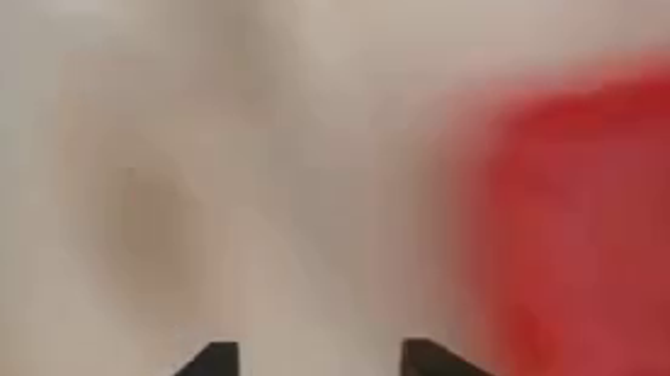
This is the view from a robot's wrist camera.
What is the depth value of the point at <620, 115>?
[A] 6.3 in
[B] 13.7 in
[B]
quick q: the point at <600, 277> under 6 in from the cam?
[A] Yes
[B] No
[B]
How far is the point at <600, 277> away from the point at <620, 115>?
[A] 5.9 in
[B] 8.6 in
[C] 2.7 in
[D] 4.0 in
[C]
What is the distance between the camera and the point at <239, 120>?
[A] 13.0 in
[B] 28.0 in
[A]
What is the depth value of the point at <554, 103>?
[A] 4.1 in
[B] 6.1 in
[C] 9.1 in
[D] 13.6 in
[D]
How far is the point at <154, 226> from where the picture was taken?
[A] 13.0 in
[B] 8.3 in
[A]
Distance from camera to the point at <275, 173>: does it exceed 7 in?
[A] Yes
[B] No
[A]
